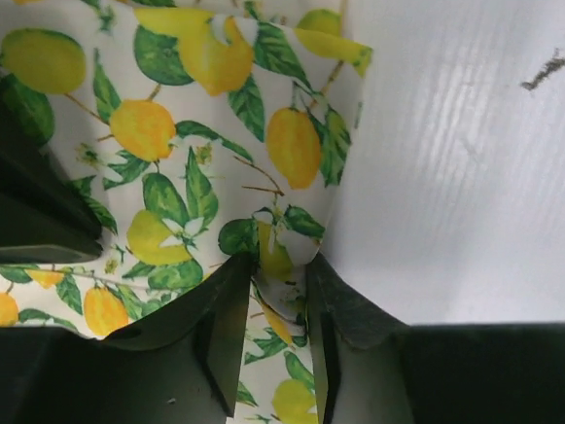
* **the lemon cloth at column 171, row 123 distance from lens (inches):** 5
* **depth reading for the surface at column 505, row 227 (inches):** 5
* **sensor-to-surface at column 38, row 276 distance (inches):** 6
* **the surface at column 104, row 221 camera depth (inches):** 5
* **the surface at column 278, row 201 depth from viewpoint (inches):** 5
